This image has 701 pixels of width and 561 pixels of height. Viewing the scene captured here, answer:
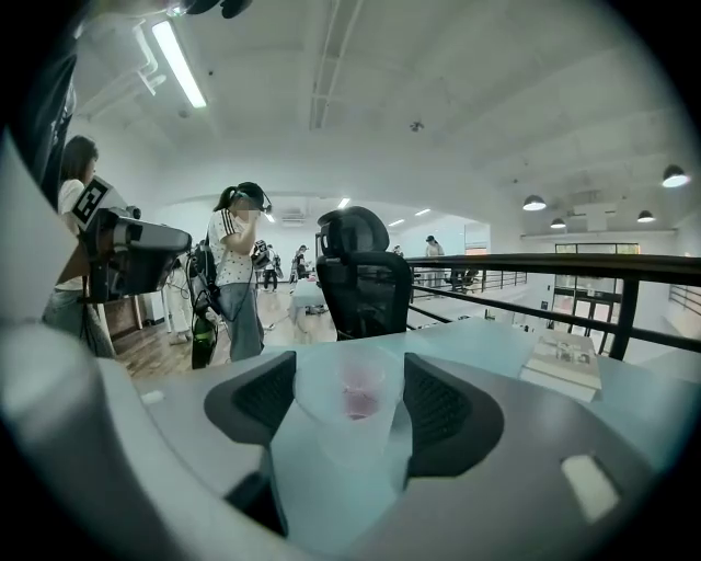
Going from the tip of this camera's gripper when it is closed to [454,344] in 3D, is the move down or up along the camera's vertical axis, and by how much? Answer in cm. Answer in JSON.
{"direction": "down", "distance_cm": 14.3}

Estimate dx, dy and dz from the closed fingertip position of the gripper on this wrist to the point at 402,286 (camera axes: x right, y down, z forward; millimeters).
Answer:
(157, -22, 356)

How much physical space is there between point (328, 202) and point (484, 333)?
17.801 feet

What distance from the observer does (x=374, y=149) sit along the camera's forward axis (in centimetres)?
273.6

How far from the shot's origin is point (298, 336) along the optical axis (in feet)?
7.158

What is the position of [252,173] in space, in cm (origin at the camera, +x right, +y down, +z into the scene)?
(-162.0, -169.3, 227.2)

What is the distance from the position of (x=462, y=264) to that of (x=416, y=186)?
3.064 metres

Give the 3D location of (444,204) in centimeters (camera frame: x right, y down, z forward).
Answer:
(221.3, -167.8, 343.5)

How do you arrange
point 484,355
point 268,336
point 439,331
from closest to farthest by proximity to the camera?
point 484,355, point 439,331, point 268,336

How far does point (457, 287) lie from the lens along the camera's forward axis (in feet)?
13.442

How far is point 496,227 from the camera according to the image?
3.977m

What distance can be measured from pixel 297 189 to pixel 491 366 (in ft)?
10.065

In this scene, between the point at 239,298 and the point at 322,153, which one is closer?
the point at 239,298

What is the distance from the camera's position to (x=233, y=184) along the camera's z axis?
2.220 meters

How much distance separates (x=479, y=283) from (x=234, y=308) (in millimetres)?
5399

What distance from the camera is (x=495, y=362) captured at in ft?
0.947

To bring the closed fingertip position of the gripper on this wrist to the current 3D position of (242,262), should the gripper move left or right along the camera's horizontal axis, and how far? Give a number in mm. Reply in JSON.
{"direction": "left", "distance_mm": 646}

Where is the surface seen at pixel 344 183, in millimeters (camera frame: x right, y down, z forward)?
(-101, -1655, 2763)

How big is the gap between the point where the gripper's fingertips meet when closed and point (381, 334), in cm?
56.3

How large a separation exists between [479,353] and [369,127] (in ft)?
12.283

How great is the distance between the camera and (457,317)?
3140mm

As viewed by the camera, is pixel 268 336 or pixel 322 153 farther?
pixel 322 153

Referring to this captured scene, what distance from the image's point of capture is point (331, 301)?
0.807 meters

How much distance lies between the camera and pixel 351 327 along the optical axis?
2.513ft

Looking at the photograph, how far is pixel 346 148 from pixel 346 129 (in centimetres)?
40.3

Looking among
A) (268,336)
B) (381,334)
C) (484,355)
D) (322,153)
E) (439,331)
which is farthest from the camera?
(322,153)
